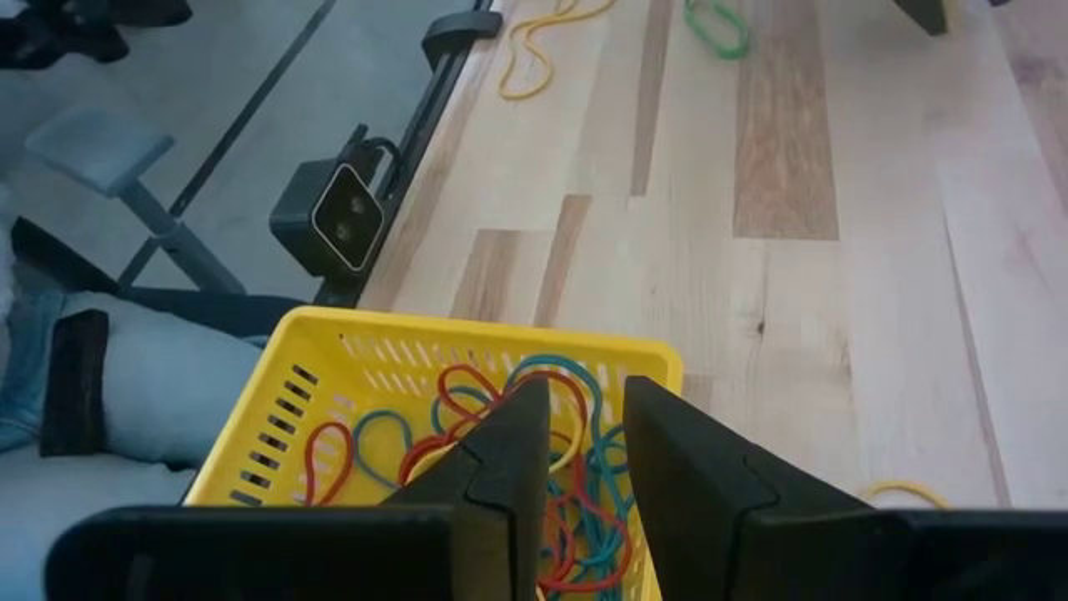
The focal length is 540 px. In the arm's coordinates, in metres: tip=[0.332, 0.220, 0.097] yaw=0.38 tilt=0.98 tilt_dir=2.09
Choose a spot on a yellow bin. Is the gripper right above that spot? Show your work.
Yellow bin: pixel (317, 409)
Going straight down, the gripper lands at: (622, 512)
Gap right in the image: about -0.118 m
Gap up in the image: about 0.044 m
Image right, in the arm's axes = (cos(yaw), sin(yaw)) = (cos(0.38), sin(0.38)) = (0.929, 0.371)
Image up, in the arm's axes = (-sin(yaw), cos(yaw)) = (-0.371, 0.929)
Move = gap right * image right + gap up * image up = -0.118 * (0.929, 0.371) + 0.044 * (-0.371, 0.929) = (-0.126, -0.003) m
Goal = tip + move = (0.332, 0.220) + (-0.126, -0.003) = (0.206, 0.217) m
Distance to move = sqrt((-0.126)^2 + (-0.003)^2) = 0.126 m
Lined up (within 0.02 m)? 0.126 >= 0.02, so no
